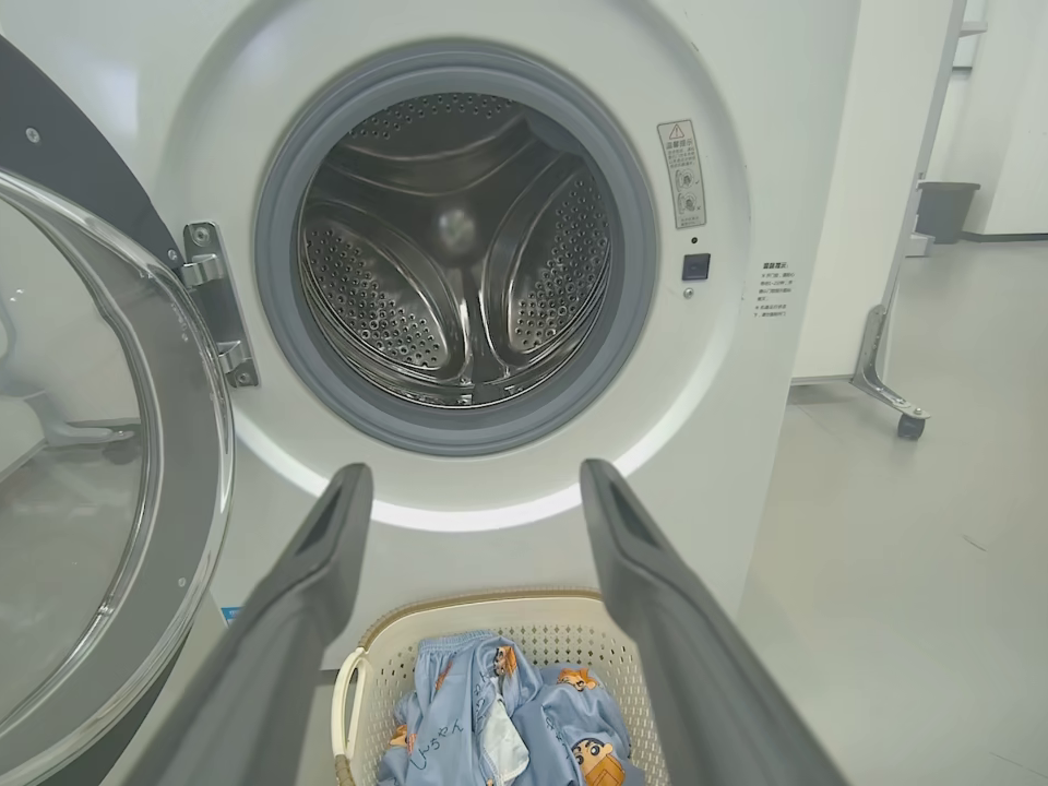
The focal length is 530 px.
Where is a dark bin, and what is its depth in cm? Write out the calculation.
Position in the image: (947, 198)
Opposite edges: (945, 242), (950, 182)
Span in the image = sqrt((950 - 945)**2 + (242 - 182)**2) = 60 px
Actual span ~ 30.9 cm
Distance = focal length * actual span / span in the image = 530 * 30.9 / 60 = 272.9 cm
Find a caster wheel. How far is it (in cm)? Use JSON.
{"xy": [913, 424], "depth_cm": 107.2}
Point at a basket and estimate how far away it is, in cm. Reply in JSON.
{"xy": [558, 623], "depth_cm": 54.9}
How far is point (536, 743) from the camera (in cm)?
45.0
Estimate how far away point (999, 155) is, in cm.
245.2
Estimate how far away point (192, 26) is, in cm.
32.6
